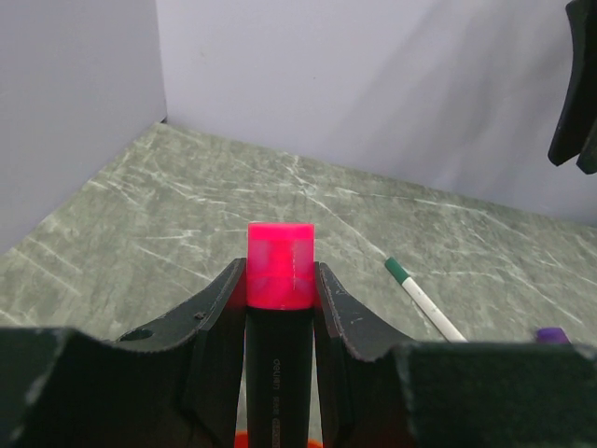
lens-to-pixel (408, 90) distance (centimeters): 47.3
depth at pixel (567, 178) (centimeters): 50.5
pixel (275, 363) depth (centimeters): 12.8
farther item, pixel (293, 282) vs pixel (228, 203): pixel (228, 203)
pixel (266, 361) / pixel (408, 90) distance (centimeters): 44.0
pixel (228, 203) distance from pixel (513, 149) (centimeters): 38.8
